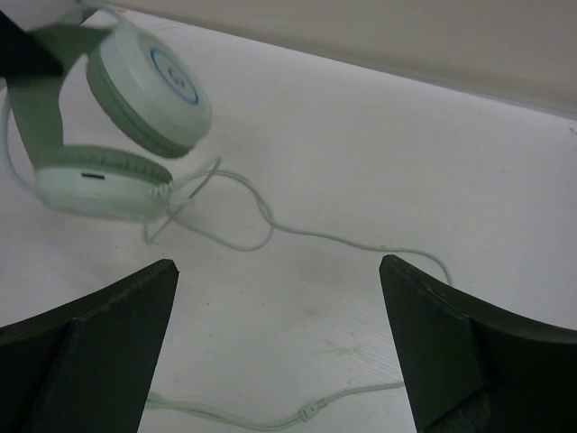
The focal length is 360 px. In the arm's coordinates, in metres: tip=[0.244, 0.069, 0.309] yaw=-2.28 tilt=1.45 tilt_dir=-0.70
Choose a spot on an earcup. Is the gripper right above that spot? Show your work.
Earcup: pixel (113, 103)
Spot straight below the gripper: (308, 379)
Gap right in the image ≈ -0.133 m
Gap up in the image ≈ 0.158 m
Image right, in the arm's axes = (cos(yaw), sin(yaw)) = (cos(-2.28), sin(-2.28)) = (-0.651, -0.759)
Image up, in the arm's axes = (-sin(yaw), cos(yaw)) = (0.759, -0.651)
Move = gap right × image right + gap up × image up = -0.133 × (-0.651, -0.759) + 0.158 × (0.759, -0.651) = (0.207, -0.002) m
New position = tip + move = (0.244, 0.069) + (0.207, -0.002) = (0.451, 0.067) m
Distance to move = √(0.207² + (-0.002)²) = 0.207 m
Lined up (within 0.02 m)? 0.207 ≥ 0.02, so no
